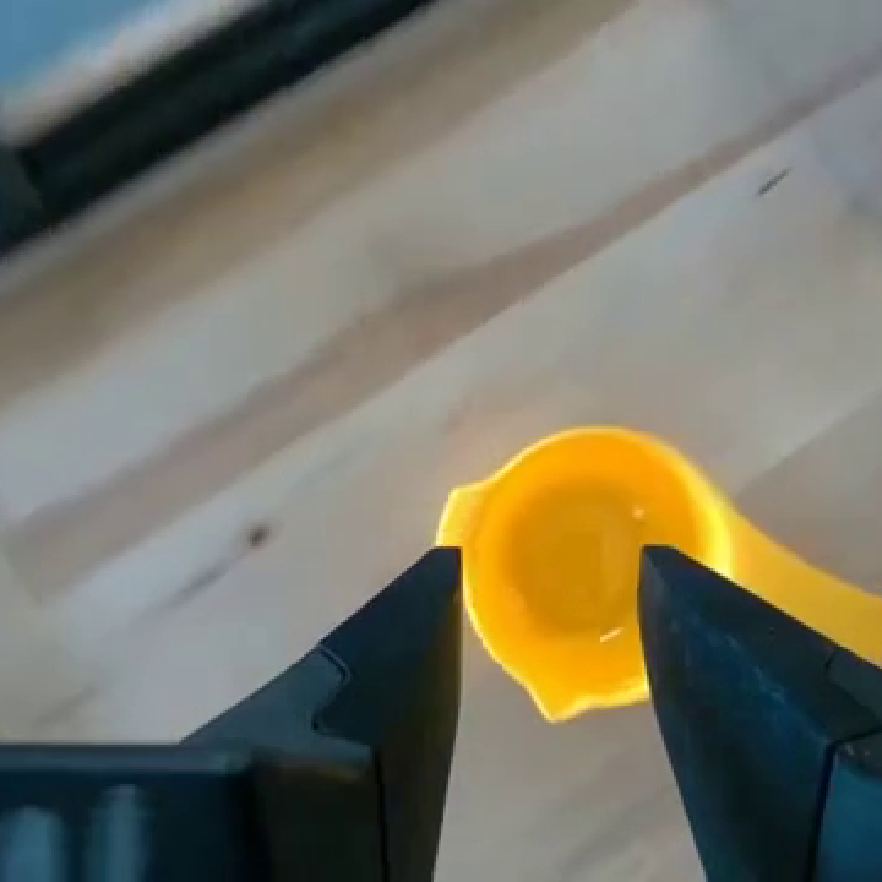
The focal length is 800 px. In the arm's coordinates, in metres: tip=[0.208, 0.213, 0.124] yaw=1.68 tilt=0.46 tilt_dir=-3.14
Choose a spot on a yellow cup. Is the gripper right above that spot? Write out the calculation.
Yellow cup: pixel (589, 589)
Going straight down, the gripper lands at: (505, 563)
Offset right in the picture ≈ 0.027 m
Offset up in the picture ≈ -0.009 m
Picture right, in the arm's axes = (cos(yaw), sin(yaw)) = (cos(1.68), sin(1.68)) = (-0.109, 0.994)
Picture up, in the arm's axes = (-sin(yaw), cos(yaw)) = (-0.994, -0.109)
Move = offset right × picture right + offset up × picture up = 0.027 × (-0.109, 0.994) + (-0.009) × (-0.994, -0.109) = (0.006, 0.028) m
New position = tip + move = (0.208, 0.213) + (0.006, 0.028) = (0.214, 0.241) m
Length of the move = √(0.006² + 0.028²) = 0.029 m
Lined up (within 0.02 m)? 0.029 ≥ 0.02, so no
